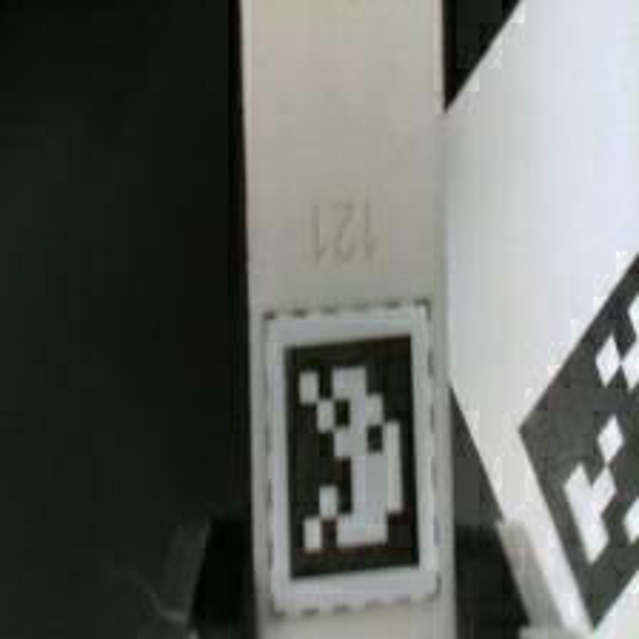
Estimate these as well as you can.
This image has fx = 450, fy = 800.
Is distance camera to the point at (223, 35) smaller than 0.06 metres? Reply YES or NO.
NO

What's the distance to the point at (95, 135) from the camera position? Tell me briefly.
The camera is 0.10 metres from the point at (95, 135).

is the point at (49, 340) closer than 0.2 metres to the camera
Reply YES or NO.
YES

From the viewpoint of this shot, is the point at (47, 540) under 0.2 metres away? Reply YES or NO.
YES

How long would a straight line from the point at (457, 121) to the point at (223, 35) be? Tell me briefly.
0.06 metres

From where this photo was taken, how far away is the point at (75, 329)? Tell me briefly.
Close to 0.10 metres.

